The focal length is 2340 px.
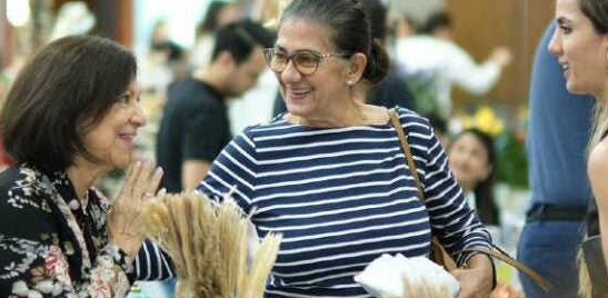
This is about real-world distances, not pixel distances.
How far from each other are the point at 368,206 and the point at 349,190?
4 cm

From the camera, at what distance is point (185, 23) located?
823 inches

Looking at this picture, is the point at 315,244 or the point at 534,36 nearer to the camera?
the point at 315,244

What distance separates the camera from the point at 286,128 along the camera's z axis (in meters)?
3.71

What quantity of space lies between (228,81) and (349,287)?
11.1 ft

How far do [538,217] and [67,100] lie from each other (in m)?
1.84

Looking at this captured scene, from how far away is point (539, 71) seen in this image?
189 inches

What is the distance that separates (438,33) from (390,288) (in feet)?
41.3

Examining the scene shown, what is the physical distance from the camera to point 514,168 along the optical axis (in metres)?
9.40

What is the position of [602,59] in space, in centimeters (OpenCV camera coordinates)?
(44, -13, 344)

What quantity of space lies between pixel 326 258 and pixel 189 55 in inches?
395

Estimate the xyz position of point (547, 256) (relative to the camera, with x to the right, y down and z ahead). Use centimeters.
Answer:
(50, 22, 476)

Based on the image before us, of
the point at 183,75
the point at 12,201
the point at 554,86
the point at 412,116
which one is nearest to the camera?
the point at 12,201

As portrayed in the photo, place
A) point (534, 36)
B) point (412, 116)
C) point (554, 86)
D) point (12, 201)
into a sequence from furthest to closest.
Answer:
point (534, 36) > point (554, 86) > point (412, 116) > point (12, 201)

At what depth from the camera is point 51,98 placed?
3.18m

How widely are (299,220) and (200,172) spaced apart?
3.06 metres

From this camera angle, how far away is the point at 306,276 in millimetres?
3603

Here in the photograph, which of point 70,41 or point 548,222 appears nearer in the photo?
point 70,41

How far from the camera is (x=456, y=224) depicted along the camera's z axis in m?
3.83

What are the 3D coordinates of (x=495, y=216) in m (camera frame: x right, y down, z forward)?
(0.59, 0.21, 7.16)

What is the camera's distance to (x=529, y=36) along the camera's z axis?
679 inches

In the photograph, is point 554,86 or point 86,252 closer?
point 86,252

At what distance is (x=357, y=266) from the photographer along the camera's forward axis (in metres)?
3.60
